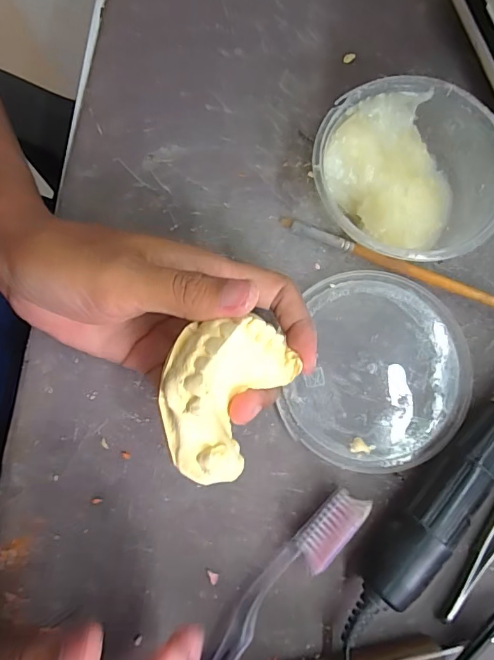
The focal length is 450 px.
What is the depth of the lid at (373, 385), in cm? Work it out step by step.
Opposite edges: (373, 270), (373, 475)
Actual size ~ 11.0 cm
Apparent size = 475 - 270 = 205 px
Depth = focal length * actual size / apparent size = 450 * 11.0 / 205 = 24.1 cm
